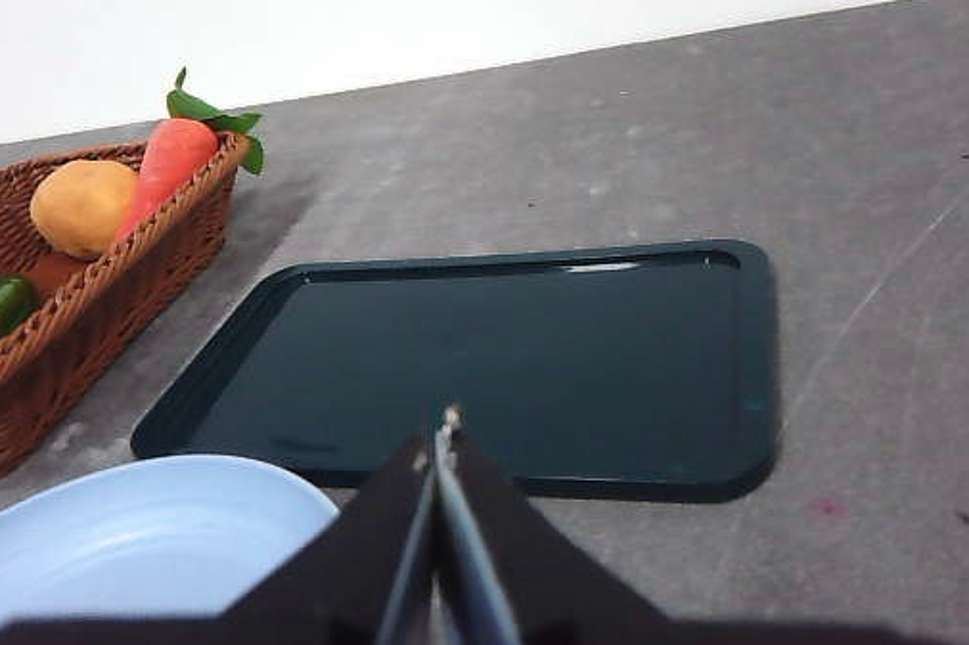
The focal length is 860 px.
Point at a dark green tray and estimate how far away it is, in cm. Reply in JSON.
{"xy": [609, 372], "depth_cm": 35.3}
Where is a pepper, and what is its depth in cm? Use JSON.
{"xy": [10, 295], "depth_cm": 46.5}
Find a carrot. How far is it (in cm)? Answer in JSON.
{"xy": [180, 148], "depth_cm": 51.3}
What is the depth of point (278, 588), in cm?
8.4
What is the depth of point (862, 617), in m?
0.240
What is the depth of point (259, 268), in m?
0.518
